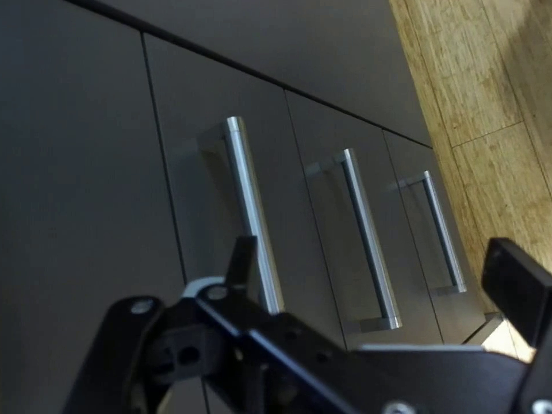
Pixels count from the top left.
what is distance of the point at (417, 48) to the camera
Reply in plain English. Answer: The point at (417, 48) is at a depth of 92.6 cm.
Depth to the point at (532, 173), please. Reply in plain English. Answer: The camera sees the point at (532, 173) at a depth of 78.7 cm.
Where along the depth axis is the point at (319, 219), counting from the camera? Reply in plain English. Answer: Relative to the camera, the point at (319, 219) sits at a depth of 39.3 cm.
Between the point at (200, 102) and the point at (413, 333), which is nearer the lens? Reply in plain English. Answer: Of the point at (413, 333) and the point at (200, 102), nearest the camera position is the point at (200, 102).
